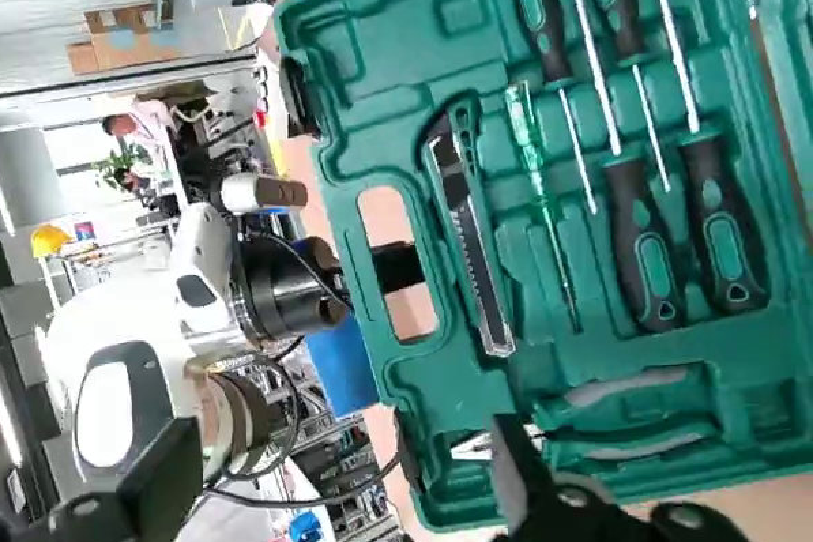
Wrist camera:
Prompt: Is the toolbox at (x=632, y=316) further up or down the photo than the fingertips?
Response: up

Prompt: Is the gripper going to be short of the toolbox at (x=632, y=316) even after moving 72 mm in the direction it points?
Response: yes

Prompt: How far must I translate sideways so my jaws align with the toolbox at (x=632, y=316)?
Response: 154 mm right

